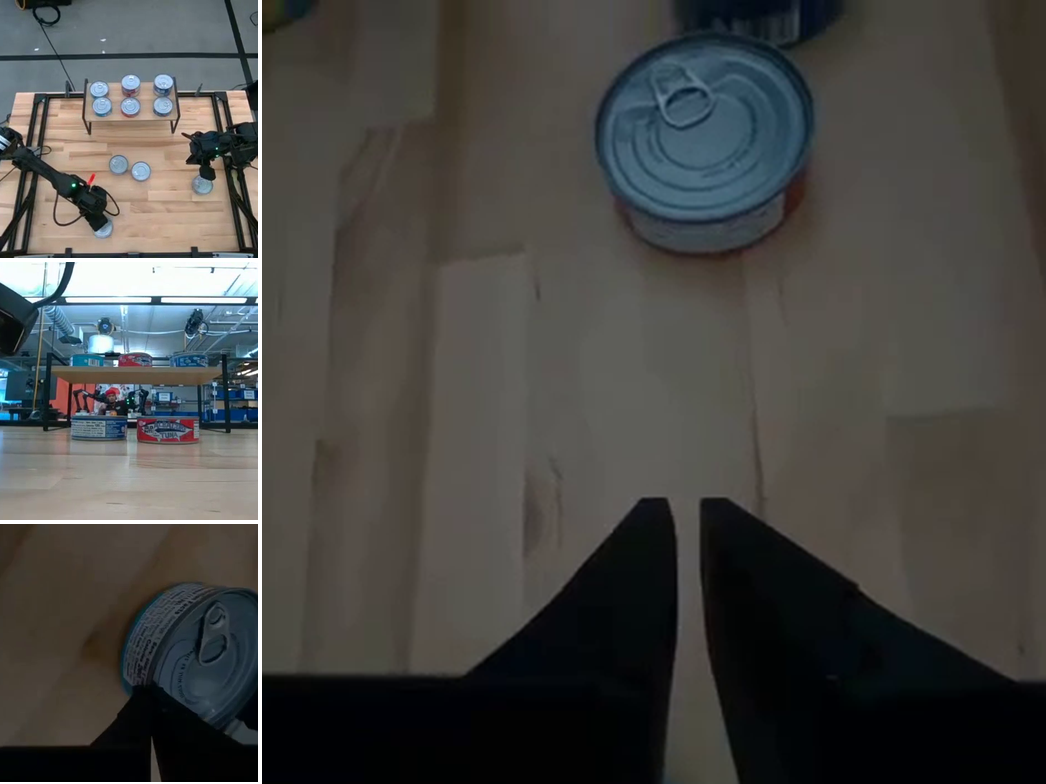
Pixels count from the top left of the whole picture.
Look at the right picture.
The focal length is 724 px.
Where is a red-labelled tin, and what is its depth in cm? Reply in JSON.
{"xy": [704, 136], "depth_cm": 28.0}
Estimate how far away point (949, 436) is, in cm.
26.2
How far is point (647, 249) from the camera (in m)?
0.305
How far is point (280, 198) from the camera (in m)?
0.348
